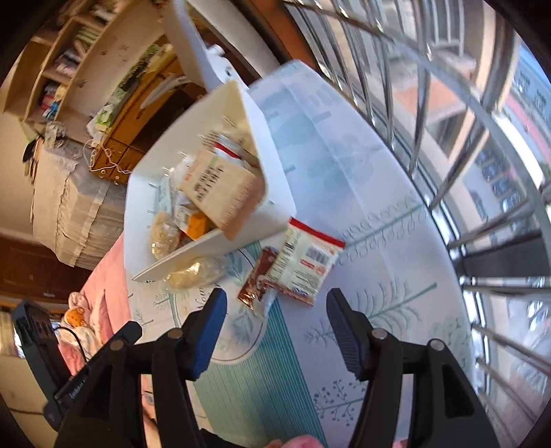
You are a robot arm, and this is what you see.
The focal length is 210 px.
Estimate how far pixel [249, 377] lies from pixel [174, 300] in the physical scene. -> 8.0 inches
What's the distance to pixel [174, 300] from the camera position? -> 14.2 inches
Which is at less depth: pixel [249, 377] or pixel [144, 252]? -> Pixel [249, 377]
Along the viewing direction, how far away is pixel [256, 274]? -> 10.3 inches
